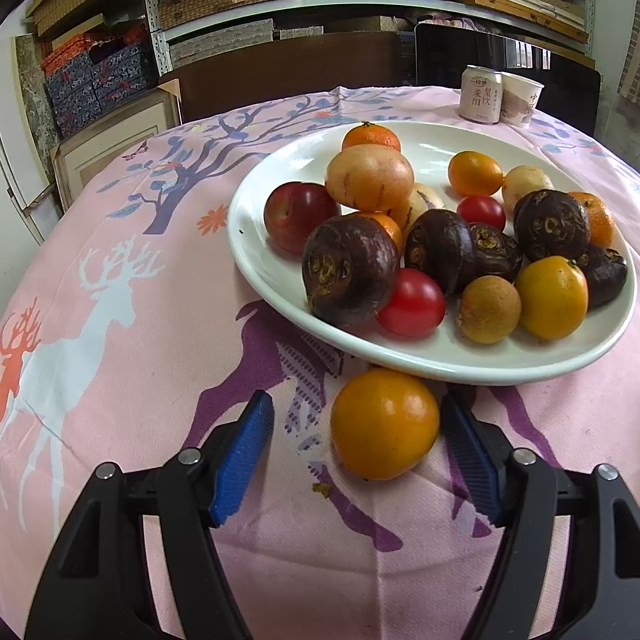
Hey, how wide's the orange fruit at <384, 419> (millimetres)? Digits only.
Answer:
36
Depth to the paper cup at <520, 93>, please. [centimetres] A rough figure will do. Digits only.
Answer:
32
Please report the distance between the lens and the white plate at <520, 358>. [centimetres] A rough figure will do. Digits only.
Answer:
12
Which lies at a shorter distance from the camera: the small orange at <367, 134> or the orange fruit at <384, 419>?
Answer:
orange fruit
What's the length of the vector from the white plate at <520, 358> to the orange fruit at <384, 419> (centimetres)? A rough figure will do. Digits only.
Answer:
7
